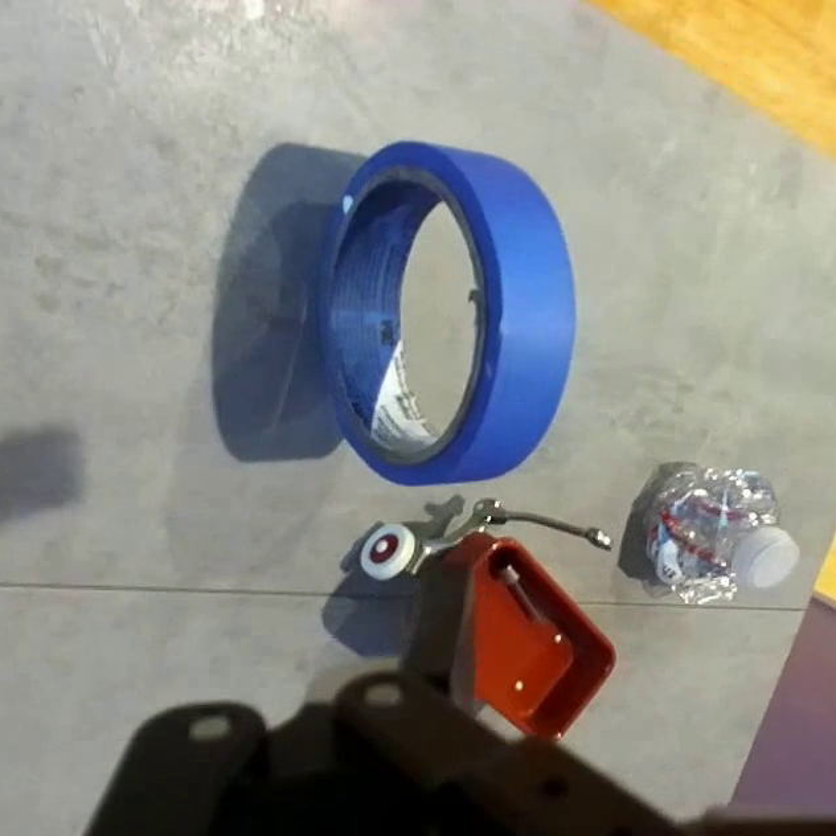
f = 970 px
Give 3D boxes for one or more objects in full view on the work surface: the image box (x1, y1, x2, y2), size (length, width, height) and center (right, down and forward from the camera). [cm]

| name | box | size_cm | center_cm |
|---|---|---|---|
| blue tape roll | [315, 142, 575, 485] | [9.1, 2.9, 9.3] | [0.2, -2.9, 28.2] |

